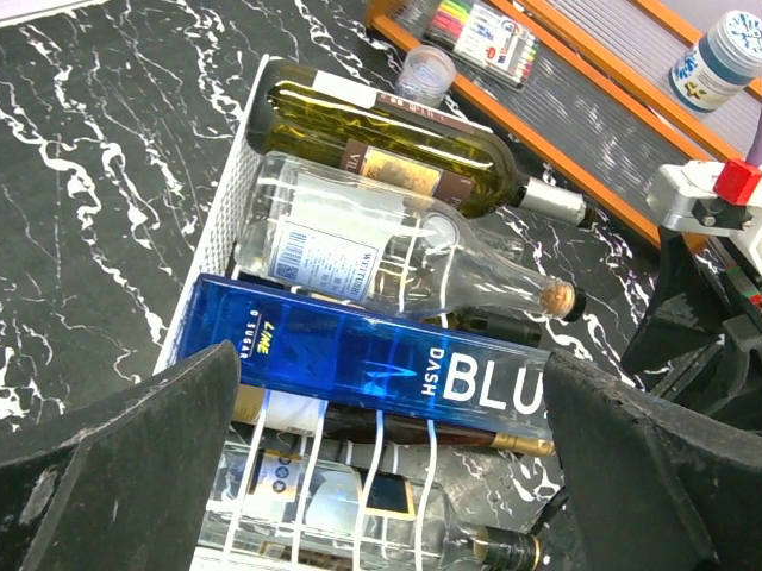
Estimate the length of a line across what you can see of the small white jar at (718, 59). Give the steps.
Real size ≈ 6.4 cm
Endpoints: (698, 39), (746, 86)
Apparent size = √((746 − 698)² + (86 − 39)²) = 67 px
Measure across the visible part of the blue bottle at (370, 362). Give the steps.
Real size ≈ 5.6 cm
Endpoints: (361, 404), (382, 316)
Apparent size = √((382 − 361)² + (404 − 316)²) = 90 px
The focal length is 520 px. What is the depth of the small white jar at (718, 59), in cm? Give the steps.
Distance from the camera = focal length × real size / apparent size = 520 × 6.4 / 67 = 49.7 cm
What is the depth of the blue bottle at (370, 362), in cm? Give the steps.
Distance from the camera = focal length × real size / apparent size = 520 × 5.6 / 90 = 32.4 cm
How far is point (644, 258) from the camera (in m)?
0.640
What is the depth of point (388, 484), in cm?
38.7
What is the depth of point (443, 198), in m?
0.402
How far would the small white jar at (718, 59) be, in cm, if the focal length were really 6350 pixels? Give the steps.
Distance from the camera = focal length × real size / apparent size = 6350 × 6.4 / 67 = 606.6 cm
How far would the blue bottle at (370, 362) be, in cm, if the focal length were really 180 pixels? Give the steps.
Distance from the camera = focal length × real size / apparent size = 180 × 5.6 / 90 = 11.2 cm
